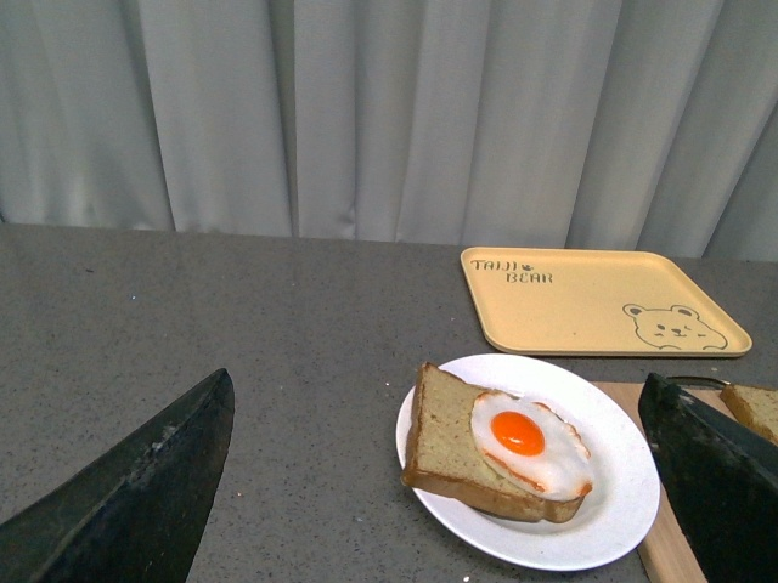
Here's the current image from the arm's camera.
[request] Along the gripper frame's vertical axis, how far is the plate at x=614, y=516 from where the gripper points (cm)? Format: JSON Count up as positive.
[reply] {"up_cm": -24.3}
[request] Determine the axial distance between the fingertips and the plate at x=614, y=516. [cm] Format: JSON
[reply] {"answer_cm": 14.3}
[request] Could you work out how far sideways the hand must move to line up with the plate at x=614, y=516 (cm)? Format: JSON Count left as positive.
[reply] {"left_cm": -15.3}
